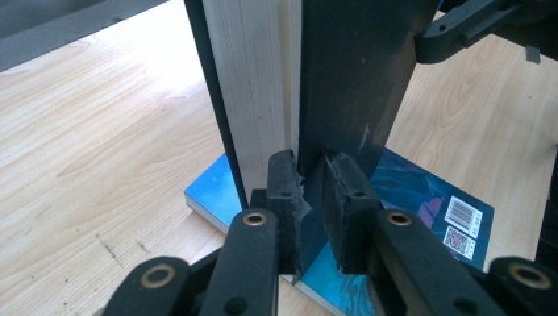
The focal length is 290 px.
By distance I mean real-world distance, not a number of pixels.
Between point (469, 190) and point (259, 221), what's the distance?
0.337 metres
i need the depth for point (23, 61)
1.177 metres
What's the camera's distance to point (503, 219)?
0.306 metres
Roughly how far is point (390, 188) from point (503, 219) in the actual scene?
0.144 metres
Compare the depth of point (469, 190) and point (62, 282). Which is farther?
Point (469, 190)
